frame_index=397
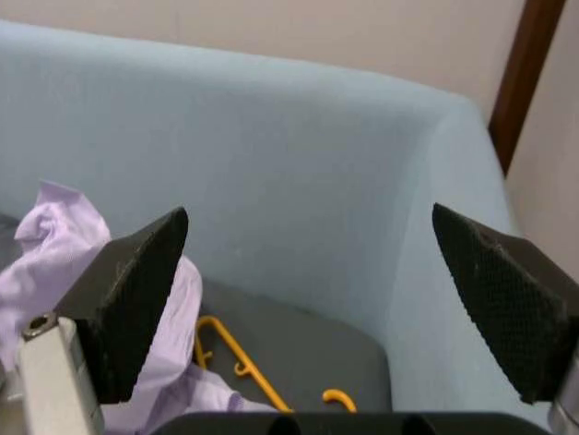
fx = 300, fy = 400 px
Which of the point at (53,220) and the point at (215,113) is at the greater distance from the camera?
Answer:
the point at (215,113)
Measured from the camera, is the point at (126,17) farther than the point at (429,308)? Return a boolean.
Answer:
true
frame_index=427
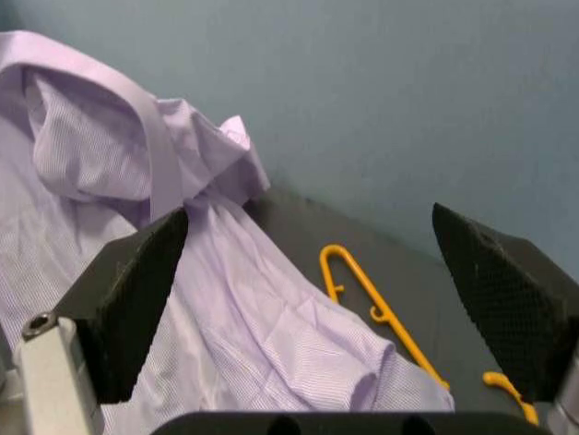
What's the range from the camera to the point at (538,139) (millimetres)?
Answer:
438 millimeters
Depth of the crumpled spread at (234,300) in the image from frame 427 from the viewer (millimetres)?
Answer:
327 millimeters
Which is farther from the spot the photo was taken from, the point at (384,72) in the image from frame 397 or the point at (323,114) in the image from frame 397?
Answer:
the point at (384,72) in the image from frame 397
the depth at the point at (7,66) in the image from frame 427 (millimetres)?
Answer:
324 millimeters
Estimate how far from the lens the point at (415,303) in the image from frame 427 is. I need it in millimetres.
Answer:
458 millimeters
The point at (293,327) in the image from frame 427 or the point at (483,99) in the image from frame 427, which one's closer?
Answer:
the point at (293,327) in the image from frame 427
